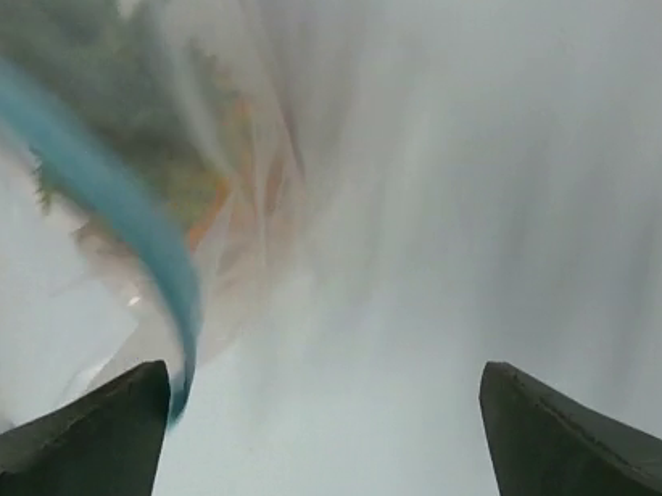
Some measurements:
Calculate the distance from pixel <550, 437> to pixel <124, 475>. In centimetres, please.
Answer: 7.7 centimeters
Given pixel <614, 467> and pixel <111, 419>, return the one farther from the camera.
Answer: Pixel <111, 419>
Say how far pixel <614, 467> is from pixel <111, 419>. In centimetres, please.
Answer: 8.1 centimeters
